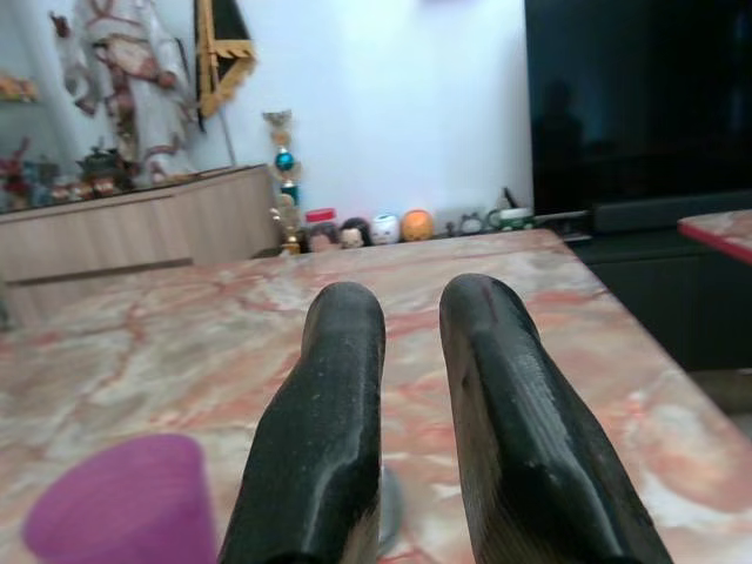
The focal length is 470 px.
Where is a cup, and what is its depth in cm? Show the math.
Location: (119, 505)
Edge pixels: (39, 499), (208, 499)
Apparent span = 208 - 39 = 169 px
Actual span: about 7.5 cm
Distance from the camera = focal length * actual span / apparent span = 470 * 7.5 / 169 = 20.9 cm
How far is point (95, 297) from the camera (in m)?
0.87
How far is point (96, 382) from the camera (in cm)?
51.6
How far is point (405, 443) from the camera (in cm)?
34.4
